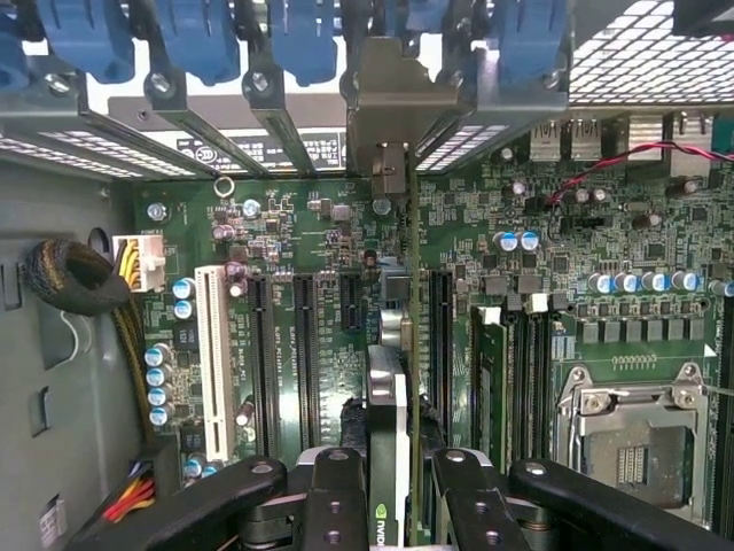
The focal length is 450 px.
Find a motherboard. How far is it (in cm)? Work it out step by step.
Position in the image: (571, 344)
Edges: (143, 295), (726, 347)
Span in pixels = √((726 - 143)² + (347 - 295)²) = 585 px
Actual span ≈ 27.7 cm
Depth = focal length · actual span / span in pixels = 450 · 27.7 / 585 = 21.3 cm
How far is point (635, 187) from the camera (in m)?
0.208
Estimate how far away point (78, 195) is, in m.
0.169
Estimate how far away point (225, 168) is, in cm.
18.0
